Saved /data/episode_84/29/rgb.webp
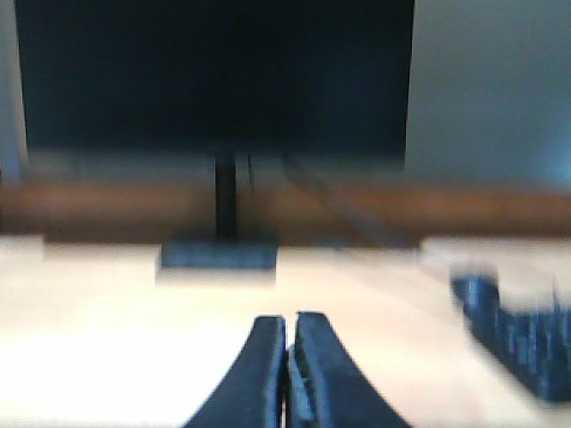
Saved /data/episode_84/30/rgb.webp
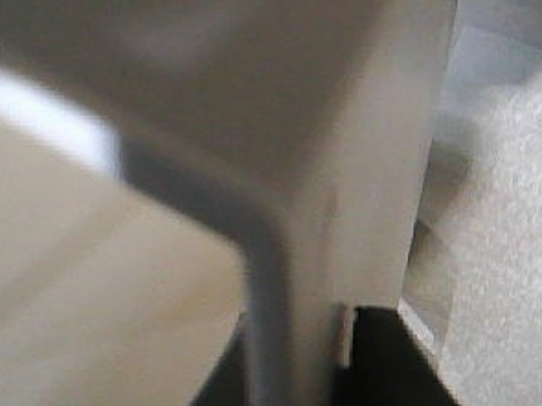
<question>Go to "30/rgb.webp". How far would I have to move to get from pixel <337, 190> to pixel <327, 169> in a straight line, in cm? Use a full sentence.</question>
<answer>Measured point to point, pixel <337, 190> and pixel <327, 169> are 0.7 centimetres apart.</answer>
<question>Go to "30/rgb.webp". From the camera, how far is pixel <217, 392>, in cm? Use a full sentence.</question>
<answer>The distance between the camera and pixel <217, 392> comes out to 9.4 centimetres.</answer>
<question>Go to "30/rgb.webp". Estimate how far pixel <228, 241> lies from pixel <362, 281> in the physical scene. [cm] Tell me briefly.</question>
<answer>From pixel <362, 281> to pixel <228, 241> it is 5.7 centimetres.</answer>
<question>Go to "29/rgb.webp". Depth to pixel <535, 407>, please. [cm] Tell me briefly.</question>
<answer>Pixel <535, 407> appears at a camera distance of 53.9 centimetres.</answer>
